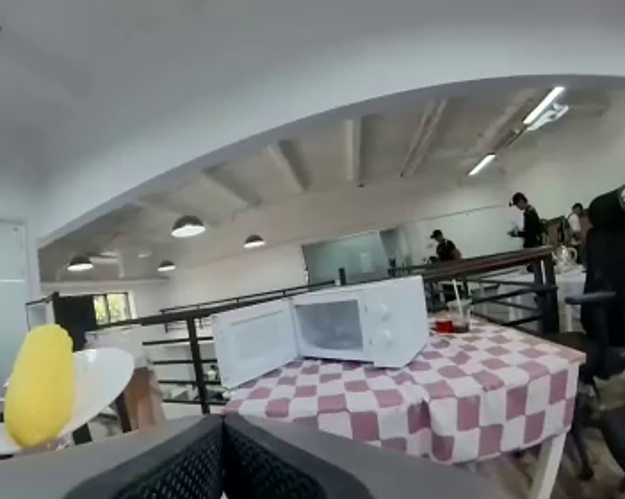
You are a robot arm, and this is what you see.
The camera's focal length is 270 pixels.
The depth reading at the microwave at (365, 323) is 0.9 m.
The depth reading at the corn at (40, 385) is 0.1 m.
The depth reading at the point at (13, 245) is 1.8 m.
